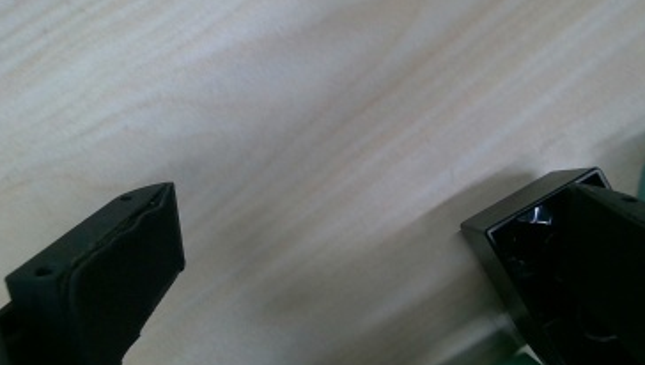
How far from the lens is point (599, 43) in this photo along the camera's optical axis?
0.11 meters

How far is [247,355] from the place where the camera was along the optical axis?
4.53 inches

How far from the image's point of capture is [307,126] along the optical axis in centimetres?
11.6

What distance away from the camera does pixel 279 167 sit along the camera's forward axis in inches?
4.57

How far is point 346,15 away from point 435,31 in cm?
2.7

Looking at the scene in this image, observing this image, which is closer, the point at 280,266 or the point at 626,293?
the point at 626,293

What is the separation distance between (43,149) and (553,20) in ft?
0.53

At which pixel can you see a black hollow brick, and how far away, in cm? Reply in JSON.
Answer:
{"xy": [525, 231], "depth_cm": 8.4}

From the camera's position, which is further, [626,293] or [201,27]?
[201,27]

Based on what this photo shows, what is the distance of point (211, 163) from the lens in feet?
0.38

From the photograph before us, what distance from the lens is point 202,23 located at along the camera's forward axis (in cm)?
11.8

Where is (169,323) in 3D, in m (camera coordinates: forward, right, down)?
(0.116, -0.046, 0.042)

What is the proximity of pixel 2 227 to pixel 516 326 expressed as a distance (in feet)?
0.52

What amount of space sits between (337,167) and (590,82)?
0.08 metres

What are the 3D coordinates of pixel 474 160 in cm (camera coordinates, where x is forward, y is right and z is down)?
(11.4, 4.5, -0.7)

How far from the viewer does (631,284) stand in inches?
2.71

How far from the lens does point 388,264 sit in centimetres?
11.4

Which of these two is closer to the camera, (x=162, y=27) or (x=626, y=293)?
(x=626, y=293)
